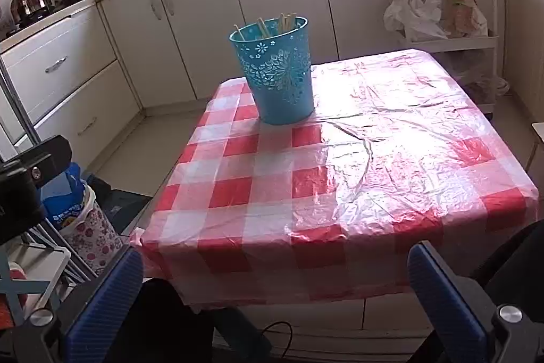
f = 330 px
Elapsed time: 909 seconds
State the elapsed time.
909 seconds
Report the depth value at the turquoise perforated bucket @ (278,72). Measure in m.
0.501 m
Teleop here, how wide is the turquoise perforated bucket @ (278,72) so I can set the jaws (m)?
0.110 m
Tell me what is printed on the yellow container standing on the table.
The container is blue, not yellow; it has a white floral pattern.
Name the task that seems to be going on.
Possibly handling the container on the table
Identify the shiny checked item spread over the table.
It is a tablecloth that looks like plastic.
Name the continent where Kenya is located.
Africa
